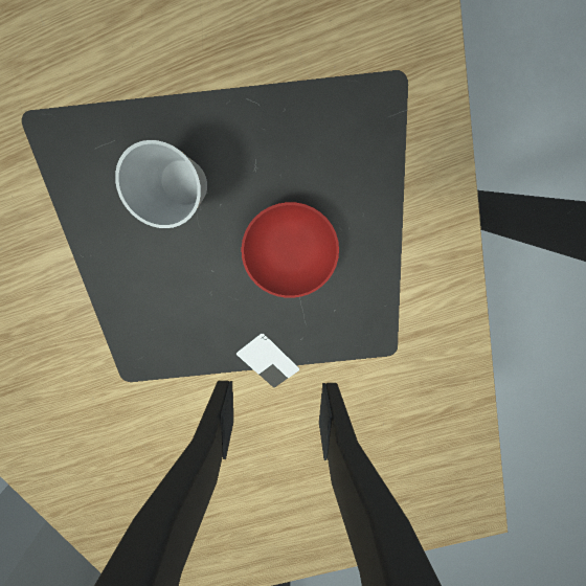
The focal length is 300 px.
Side offset from my fingertips to the bowl at (290, 250) (cm)?
Should be 1.1 cm right.
Which vertical way does the arm shift, in its camera's picture, to aim straight at the cup at (159, 183)?
Up, toward the cup at (159, 183).
From the wrist camera view, is the card at (268, 360) on the gripper's left side? True or false?
True
